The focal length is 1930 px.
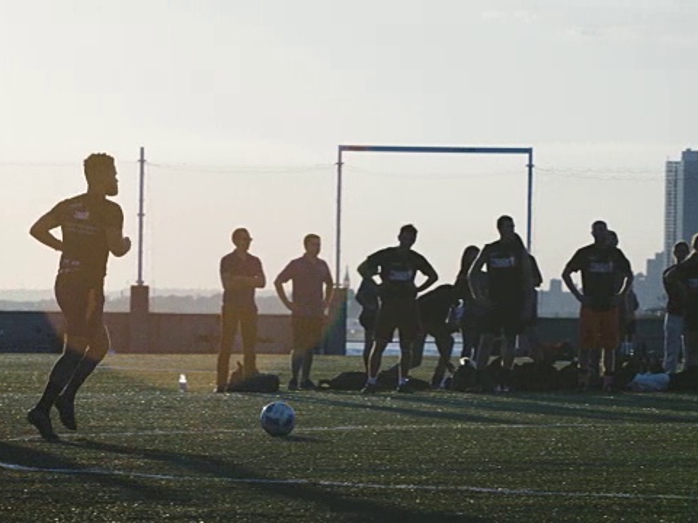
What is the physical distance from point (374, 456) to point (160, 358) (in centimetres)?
2475

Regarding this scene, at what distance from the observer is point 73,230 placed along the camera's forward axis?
12.4m

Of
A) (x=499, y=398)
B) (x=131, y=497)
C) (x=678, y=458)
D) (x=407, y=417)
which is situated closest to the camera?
(x=131, y=497)

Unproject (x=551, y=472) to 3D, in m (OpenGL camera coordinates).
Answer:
(1.05, -1.10, -10.03)

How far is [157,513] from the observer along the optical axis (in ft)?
26.2

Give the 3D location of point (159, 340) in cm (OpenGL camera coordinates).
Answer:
(-416, -174, -4220)

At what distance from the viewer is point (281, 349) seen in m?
42.4

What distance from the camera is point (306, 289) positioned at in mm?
21916

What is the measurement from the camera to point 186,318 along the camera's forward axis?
140ft

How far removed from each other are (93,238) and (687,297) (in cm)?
1131

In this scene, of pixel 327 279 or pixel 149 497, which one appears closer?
pixel 149 497

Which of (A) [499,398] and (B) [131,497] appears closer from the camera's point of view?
(B) [131,497]

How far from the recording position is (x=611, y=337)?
70.6 feet

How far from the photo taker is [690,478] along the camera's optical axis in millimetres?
9790

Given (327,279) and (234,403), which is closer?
(234,403)

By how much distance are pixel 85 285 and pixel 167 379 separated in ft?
38.6

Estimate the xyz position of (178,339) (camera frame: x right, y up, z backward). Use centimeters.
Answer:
(-377, -172, -4255)

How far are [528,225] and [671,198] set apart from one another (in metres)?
4.06

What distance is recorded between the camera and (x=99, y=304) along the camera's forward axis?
12522 mm

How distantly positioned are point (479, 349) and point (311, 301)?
84.8 inches

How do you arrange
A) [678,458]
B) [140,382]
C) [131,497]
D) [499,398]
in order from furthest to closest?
[140,382], [499,398], [678,458], [131,497]

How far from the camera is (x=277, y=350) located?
42.4m

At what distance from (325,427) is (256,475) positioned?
409 centimetres
